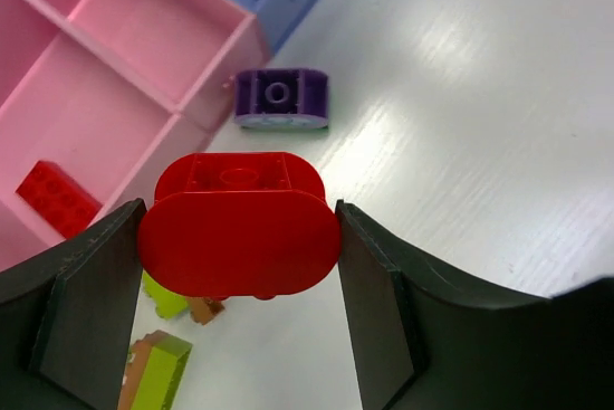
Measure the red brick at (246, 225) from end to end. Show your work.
Actual size ≈ 6.0 cm
Edges: (139, 228), (338, 224)
Size in pixels = √((338 − 139)² + (228 − 224)²) = 199 px
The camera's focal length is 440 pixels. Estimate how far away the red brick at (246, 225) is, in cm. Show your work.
Distance = focal length × actual size / size in pixels = 440 × 6.0 / 199 = 13.3 cm
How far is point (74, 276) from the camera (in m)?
0.088
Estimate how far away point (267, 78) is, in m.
0.282
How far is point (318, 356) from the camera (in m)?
0.296
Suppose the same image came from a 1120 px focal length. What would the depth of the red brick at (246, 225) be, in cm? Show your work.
Distance = focal length × actual size / size in pixels = 1120 × 6.0 / 199 = 33.8 cm
